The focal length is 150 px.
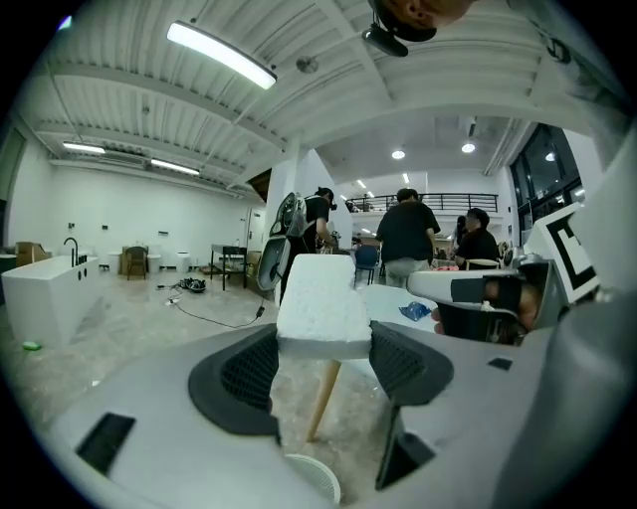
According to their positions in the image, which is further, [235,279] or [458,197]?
[458,197]

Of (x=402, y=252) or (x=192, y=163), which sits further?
(x=192, y=163)

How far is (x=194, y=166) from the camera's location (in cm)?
273.7

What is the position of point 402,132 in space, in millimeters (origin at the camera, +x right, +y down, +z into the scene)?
(3036, -4427, 4374)

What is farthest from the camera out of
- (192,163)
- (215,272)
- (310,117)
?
(215,272)

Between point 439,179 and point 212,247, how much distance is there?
8.672 m

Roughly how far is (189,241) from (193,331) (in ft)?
11.880

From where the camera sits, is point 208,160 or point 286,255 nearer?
point 286,255

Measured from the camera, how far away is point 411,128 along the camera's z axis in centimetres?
405.4

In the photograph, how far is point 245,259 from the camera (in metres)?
2.853

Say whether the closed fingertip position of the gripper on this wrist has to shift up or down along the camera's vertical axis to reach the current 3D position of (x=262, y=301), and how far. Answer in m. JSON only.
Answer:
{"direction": "down", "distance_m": 0.787}

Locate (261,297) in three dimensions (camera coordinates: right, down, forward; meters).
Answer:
(-1.055, 0.834, 2.455)

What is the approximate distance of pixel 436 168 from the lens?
5161 millimetres

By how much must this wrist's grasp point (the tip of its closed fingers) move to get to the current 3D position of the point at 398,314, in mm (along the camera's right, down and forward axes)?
(270, 181, 375)

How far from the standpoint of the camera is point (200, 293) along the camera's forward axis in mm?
2104

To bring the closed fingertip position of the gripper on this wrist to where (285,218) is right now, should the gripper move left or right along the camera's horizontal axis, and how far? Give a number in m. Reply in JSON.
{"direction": "left", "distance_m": 0.315}

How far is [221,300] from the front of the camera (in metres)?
2.031

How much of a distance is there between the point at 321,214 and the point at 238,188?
14.116ft

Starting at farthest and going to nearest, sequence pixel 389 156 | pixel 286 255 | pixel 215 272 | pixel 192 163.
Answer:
pixel 389 156 → pixel 215 272 → pixel 192 163 → pixel 286 255

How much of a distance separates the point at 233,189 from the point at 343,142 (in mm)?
4826

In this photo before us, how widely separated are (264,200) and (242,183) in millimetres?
799

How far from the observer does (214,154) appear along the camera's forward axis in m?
2.592

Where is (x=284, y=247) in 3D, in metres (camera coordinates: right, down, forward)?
(-0.281, -0.024, 1.106)

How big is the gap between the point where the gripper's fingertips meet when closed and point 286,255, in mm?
1033

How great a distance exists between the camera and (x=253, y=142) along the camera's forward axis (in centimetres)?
234.1

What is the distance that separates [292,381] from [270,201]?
2836 mm

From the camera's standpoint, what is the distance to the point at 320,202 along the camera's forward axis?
1.321 m
